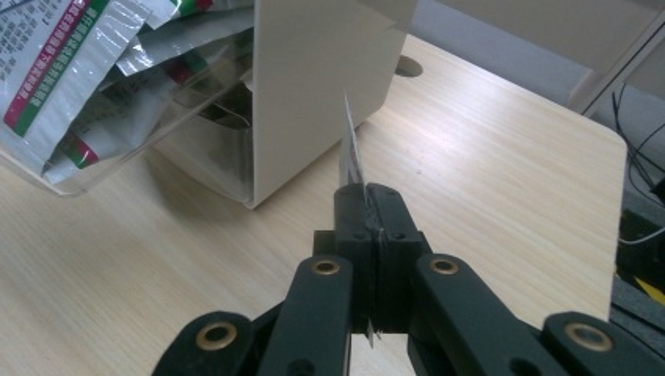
How far are the point at 141,110 and the point at 614,126 from each other in m? Best guess: 2.118m.
Estimate how far from the lens the point at 614,126 is. Answer in m. Roughly 1.648m.
What's the range from the camera to the point at 141,110 in m? Looks like 0.121m.
What depth does the camera see the point at 472,116 at in m? I'd say 0.346m.
